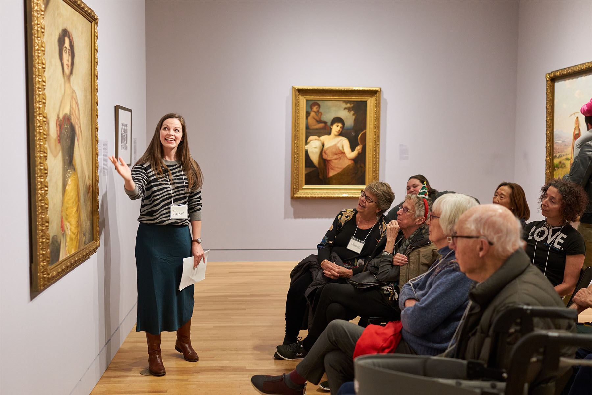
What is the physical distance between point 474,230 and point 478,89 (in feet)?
22.6

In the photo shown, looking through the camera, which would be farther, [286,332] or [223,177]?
[223,177]

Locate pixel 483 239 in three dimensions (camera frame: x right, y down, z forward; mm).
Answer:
(740, 165, 1976)

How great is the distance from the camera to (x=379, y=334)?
2.74 metres

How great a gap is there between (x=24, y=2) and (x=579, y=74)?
21.2ft

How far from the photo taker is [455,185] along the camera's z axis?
8.34 meters

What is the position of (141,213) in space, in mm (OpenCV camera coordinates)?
(-1218, 125, 3953)

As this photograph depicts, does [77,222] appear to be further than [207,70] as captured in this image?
No

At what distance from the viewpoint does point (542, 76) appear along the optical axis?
7.51 meters

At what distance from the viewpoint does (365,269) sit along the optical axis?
3.96 meters

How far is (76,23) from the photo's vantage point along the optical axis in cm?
322

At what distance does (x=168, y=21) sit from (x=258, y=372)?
19.0 ft

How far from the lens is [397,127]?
816 cm

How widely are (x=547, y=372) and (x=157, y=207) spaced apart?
2.97 meters

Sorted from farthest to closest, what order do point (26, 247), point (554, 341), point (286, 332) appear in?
point (286, 332)
point (26, 247)
point (554, 341)

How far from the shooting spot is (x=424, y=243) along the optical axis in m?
3.38

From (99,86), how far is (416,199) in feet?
8.36

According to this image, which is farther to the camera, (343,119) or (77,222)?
(343,119)

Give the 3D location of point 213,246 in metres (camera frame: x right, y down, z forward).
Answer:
(-1.32, 0.79, 8.03)

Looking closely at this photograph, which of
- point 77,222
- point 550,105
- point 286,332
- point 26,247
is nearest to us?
point 26,247

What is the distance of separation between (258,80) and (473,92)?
3537 millimetres

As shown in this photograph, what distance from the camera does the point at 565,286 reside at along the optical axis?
138 inches

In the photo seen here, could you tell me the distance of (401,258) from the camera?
11.5ft
